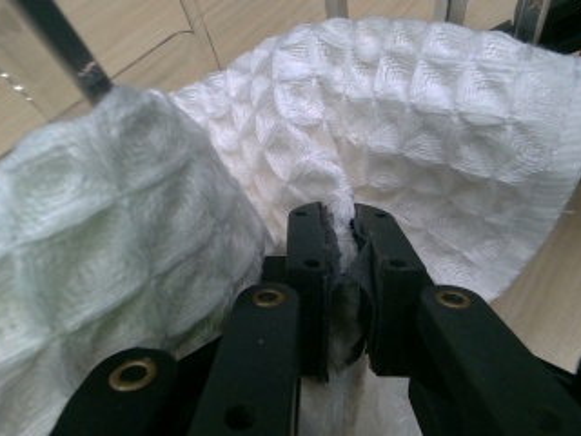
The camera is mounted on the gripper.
### how far away is pixel (333, 197) from the camera in this shot
No need to be exact.
The camera is 4 in from pixel (333, 197).

### From where this photo was taken, how far away is pixel (560, 24)? No need to be exact.
5 in.

### Give the 3D distance separating pixel (309, 224) and pixel (113, 46). No need to be exact.
I get 9 in.

### How far off is pixel (309, 224) from whoever took this picture? No need to be exact.
I'd say 4 in.

